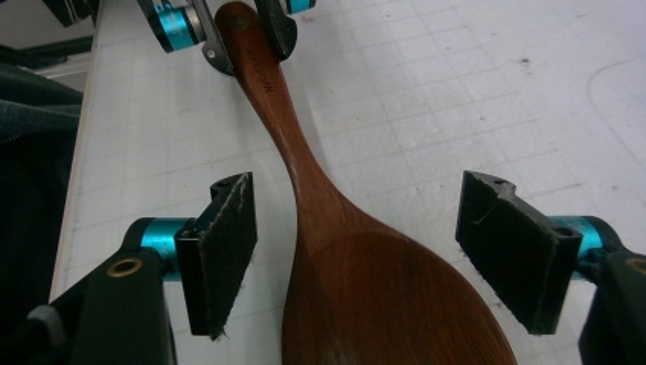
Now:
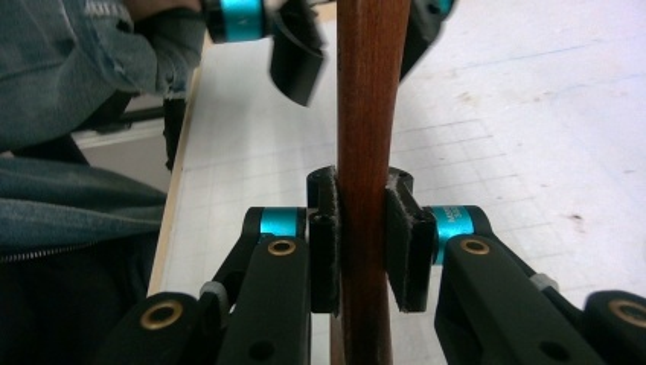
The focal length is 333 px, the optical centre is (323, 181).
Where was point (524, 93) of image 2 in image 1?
out of view
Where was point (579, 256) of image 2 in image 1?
[525, 95]
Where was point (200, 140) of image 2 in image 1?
[116, 14]
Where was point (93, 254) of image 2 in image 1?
[4, 149]
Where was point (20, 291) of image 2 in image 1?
out of view
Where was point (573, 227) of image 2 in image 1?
[521, 70]
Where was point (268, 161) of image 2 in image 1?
hidden
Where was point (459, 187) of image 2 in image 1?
[406, 41]
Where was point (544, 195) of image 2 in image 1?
[494, 43]
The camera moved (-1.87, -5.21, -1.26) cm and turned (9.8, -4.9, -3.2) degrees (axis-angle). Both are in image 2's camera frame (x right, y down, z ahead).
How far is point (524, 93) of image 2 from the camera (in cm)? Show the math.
Same point in image 1: out of view, so can't triangulate
Depth by eye ≈ 27.5 cm
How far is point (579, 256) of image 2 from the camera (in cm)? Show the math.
Same point in image 1: (525, 95)
Lens distortion: small
Corrected for the turn = (525, 95) rotated by (-9.8, 4.9, 3.2) degrees = (563, 163)
Parallax in y = 163 - 256 = -93 px
Pixels from centre = 163 - 181 = -18 px
Depth = (focal length × move down - pixels from centre × move ahead) / parallax = (333 × (-5.21) - (-18) × (-1.26)) / (-93) = (-1734.93 - 22.68) / (-93) = -1757.61 / (-93) = 18.9 cm
